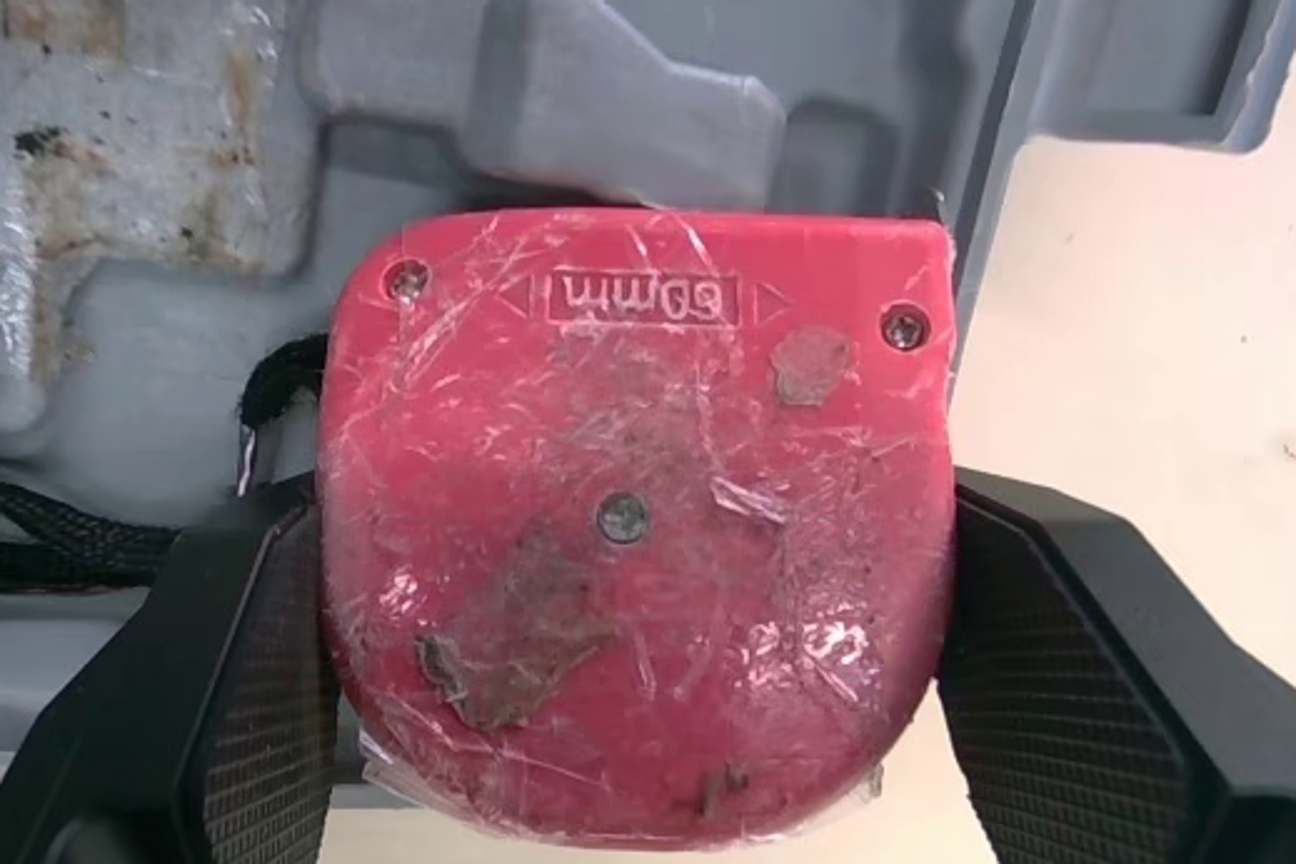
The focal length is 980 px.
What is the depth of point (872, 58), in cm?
11.2
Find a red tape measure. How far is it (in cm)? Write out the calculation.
Position in the image: (640, 545)
Endpoints: (634, 211), (634, 845)
Size in pixels = 845 - 211 = 634 px
Physical size: about 5.6 cm
Distance = focal length * physical size / size in pixels = 980 * 5.6 / 634 = 8.7 cm
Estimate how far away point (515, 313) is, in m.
0.09
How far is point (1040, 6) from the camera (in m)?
0.11
